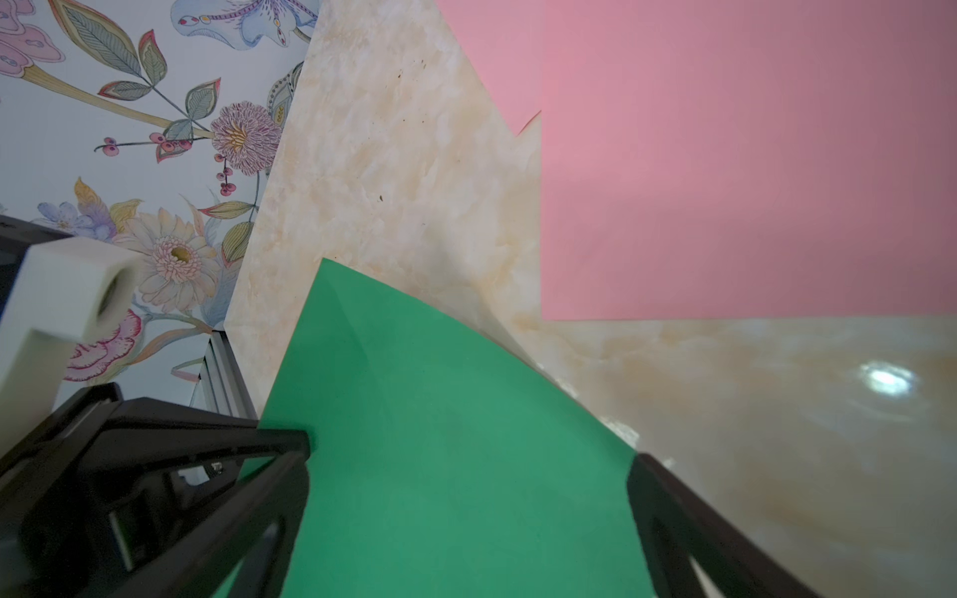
**Question:** Moving the pink paper at (x=749, y=131) which way, right or left, would make it more off-centre in the picture?
[1] left [2] right
**Answer:** [2]

**Question:** If the two vertical halves of the frame changed places, would the part of the pink paper at (x=749, y=131) be found to the right of the centre line?
[1] yes [2] no
**Answer:** [2]

